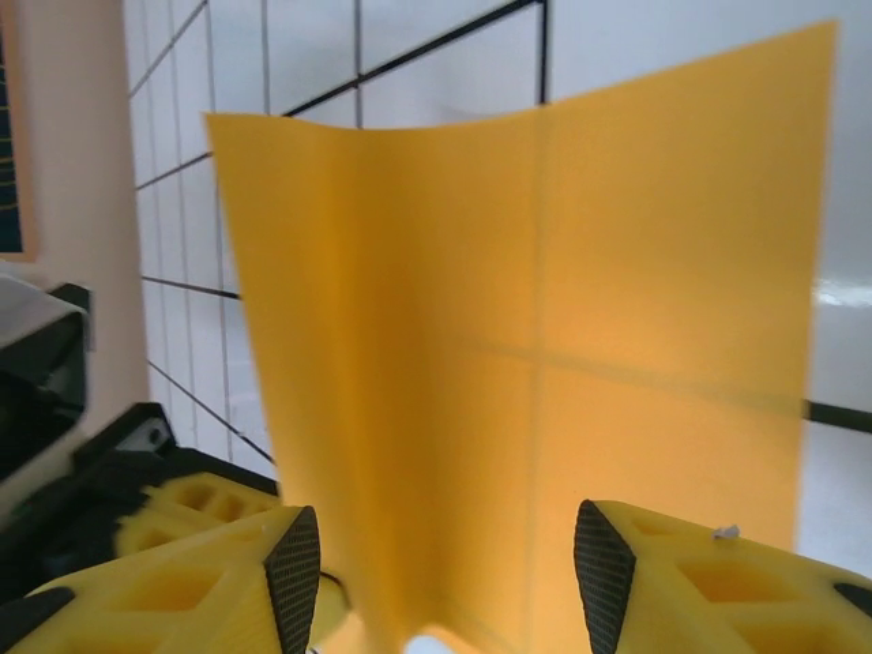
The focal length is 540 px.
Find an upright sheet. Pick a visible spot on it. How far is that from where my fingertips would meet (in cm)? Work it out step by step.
Where the fingertips would meet: pixel (447, 531), depth ≈ 9.3 cm
Upright sheet: pixel (545, 327), depth ≈ 15.4 cm
Ahead = object depth - fingertip depth = 15.4 - 9.3 = 6.1 cm
Right of the fingertips ≈ 2.9 cm
Down from the fingertips ≈ -3.6 cm
Distance = √(ahead² + right² + down²) = √(6.1² + 2.9² + (-3.6)²) = 7.7 cm
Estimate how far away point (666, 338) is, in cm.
12.6
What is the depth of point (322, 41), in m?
0.242
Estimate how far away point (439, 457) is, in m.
0.199
